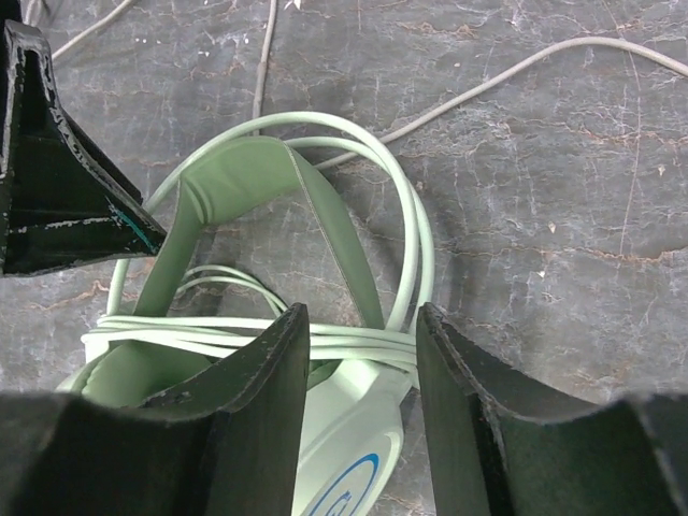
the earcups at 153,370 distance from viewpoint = 22 centimeters
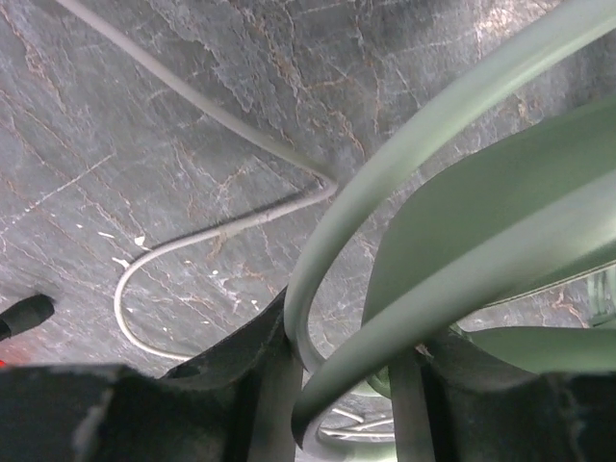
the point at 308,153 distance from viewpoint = 18 centimeters
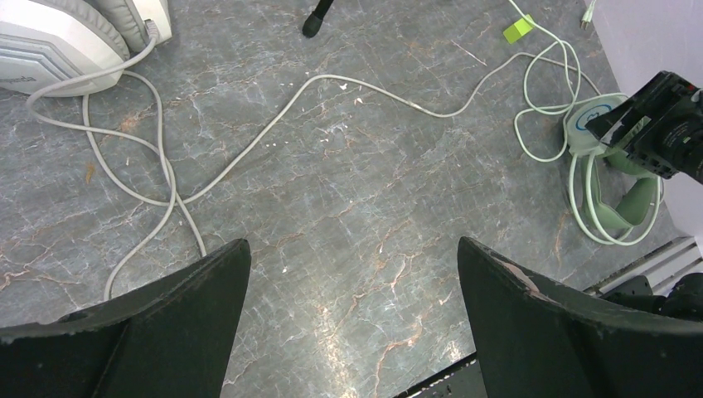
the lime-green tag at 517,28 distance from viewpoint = 57 centimeters
